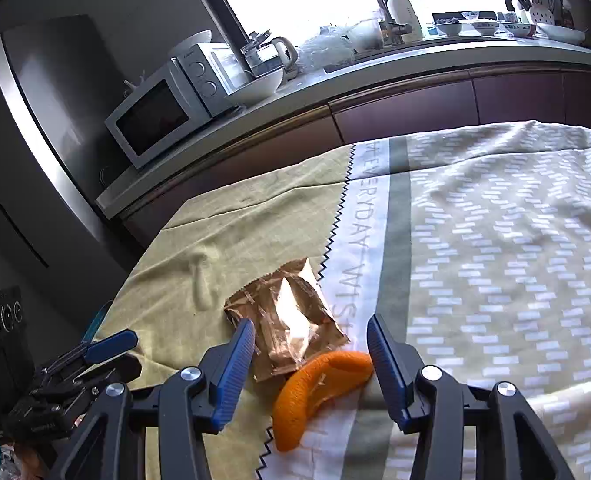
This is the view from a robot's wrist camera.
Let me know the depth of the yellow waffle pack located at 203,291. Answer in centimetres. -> Not found
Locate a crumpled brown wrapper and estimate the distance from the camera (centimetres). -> 286,326, 17.3 cm
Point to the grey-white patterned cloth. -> 525,261
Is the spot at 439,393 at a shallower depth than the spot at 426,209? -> Yes
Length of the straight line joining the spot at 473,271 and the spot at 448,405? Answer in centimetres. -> 12.5
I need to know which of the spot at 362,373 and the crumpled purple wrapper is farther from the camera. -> Not in frame
